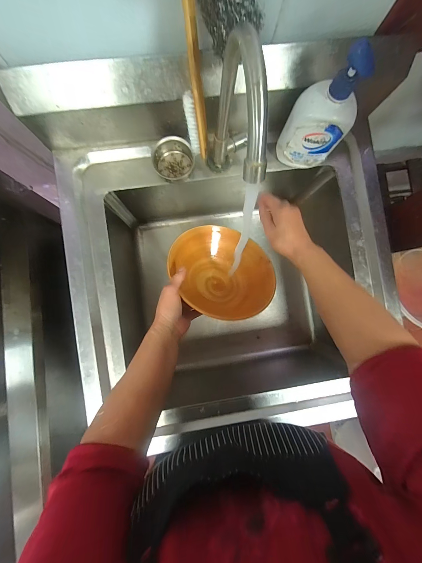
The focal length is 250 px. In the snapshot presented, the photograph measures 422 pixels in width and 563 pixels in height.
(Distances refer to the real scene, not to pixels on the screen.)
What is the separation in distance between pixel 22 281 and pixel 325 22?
0.749 meters

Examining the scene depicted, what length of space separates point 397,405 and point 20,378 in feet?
2.263

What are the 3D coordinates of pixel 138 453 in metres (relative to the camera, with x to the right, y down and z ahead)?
(-0.087, 0.207, 0.299)

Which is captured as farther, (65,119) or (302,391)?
(302,391)

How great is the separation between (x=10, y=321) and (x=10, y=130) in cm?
40.0

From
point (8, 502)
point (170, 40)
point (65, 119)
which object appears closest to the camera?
point (170, 40)

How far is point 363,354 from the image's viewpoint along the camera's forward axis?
0.319 metres

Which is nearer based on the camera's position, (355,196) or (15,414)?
(355,196)

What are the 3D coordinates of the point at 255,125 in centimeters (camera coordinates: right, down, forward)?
(3.8, -13.5, 21.3)

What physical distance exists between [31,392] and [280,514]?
0.599m

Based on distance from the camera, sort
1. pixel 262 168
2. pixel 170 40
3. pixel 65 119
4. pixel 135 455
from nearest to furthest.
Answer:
pixel 262 168 < pixel 135 455 < pixel 170 40 < pixel 65 119

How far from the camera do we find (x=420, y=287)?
0.666 metres

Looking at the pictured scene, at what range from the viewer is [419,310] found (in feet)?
2.182

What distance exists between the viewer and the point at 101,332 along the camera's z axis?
1.431 ft

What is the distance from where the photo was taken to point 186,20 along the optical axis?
26.5 centimetres

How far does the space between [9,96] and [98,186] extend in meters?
0.155

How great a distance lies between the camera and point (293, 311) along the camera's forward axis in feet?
2.228

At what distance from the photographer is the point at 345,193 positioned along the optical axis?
47.3cm

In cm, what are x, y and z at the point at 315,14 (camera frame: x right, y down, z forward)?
(14.5, -37.1, 34.3)

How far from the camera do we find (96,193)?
1.457 ft

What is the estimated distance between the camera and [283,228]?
38.8 centimetres

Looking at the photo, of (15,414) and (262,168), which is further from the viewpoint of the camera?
(15,414)

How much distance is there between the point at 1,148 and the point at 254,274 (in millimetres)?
615
